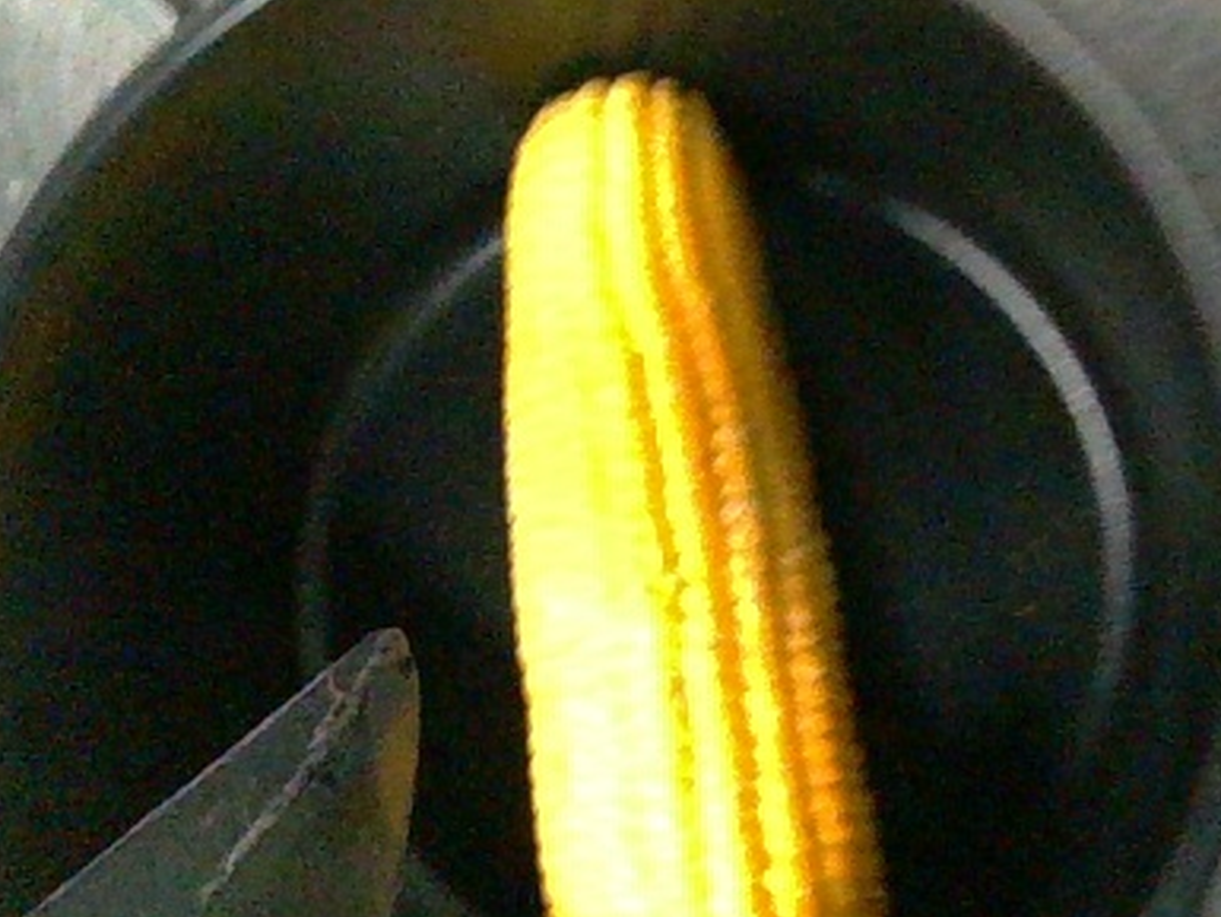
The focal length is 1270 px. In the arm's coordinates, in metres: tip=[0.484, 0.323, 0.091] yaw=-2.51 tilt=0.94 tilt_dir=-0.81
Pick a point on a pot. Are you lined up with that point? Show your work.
Pot: pixel (1089, 712)
Going straight down, the gripper lands at: (948, 795)
Error right in the picture ~ 0.023 m
Error up in the picture ~ 0.013 m
Picture right, in the arm's axes = (cos(yaw), sin(yaw)) = (cos(-2.51), sin(-2.51)) = (-0.807, -0.590)
Picture up, in the arm's axes = (-sin(yaw), cos(yaw)) = (0.590, -0.807)
Move = error right * picture right + error up * picture up = 0.023 * (-0.807, -0.590) + 0.013 * (0.590, -0.807) = (-0.011, -0.024) m
Goal = tip + move = (0.484, 0.323) + (-0.011, -0.024) = (0.473, 0.299) m
Distance to move = sqrt((-0.011)**2 + (-0.024)**2) = 0.026 m
Lined up (within 0.02 m)? 0.026 >= 0.02, so no
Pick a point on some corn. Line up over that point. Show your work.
Corn: pixel (708, 861)
Going straight down, the gripper lands at: (948, 795)
Error right in the picture ~ -0.032 m
Error up in the picture ~ -0.011 m
Picture right, in the arm's axes = (cos(yaw), sin(yaw)) = (cos(-2.51), sin(-2.51)) = (-0.807, -0.590)
Picture up, in the arm's axes = (-sin(yaw), cos(yaw)) = (0.590, -0.807)
Move = error right * picture right + error up * picture up = -0.032 * (-0.807, -0.590) + (-0.011) * (0.590, -0.807) = (0.019, 0.028) m
Goal = tip + move = (0.484, 0.323) + (0.019, 0.028) = (0.503, 0.351) m
Distance to move = sqrt(0.019**2 + 0.028**2) = 0.034 m
Already lined up (within 0.02 m)? 0.034 >= 0.02, so no
